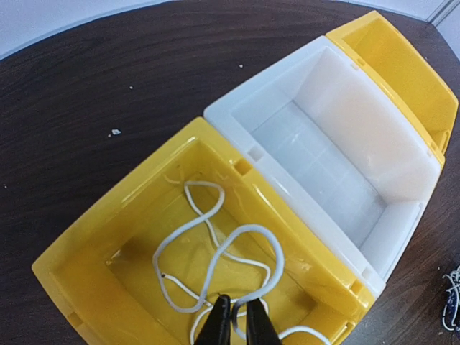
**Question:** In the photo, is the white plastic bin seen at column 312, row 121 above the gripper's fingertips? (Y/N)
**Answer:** Y.

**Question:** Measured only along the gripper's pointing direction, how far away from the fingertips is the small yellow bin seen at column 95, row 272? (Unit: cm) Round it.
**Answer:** 3 cm in the pointing direction.

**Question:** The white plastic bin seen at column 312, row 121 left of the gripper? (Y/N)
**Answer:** N

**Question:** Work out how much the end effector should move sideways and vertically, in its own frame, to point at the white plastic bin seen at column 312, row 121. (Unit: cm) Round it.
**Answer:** The gripper should go 7 cm right and 5 cm up.

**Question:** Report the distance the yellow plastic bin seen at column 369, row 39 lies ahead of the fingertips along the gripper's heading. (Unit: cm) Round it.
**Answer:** Looks like 20 cm.

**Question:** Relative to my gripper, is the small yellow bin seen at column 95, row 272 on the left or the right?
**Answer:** Should be left.

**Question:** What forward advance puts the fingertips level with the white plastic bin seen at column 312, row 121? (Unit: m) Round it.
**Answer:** Close to 0.16 m.

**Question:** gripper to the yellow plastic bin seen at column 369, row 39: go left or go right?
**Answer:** Right, no doubt.

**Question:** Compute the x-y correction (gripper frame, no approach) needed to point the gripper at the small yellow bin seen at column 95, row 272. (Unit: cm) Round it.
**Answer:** To center the small yellow bin seen at column 95, row 272 on the tool axis, the gripper moves 9 cm left and 2 cm down.

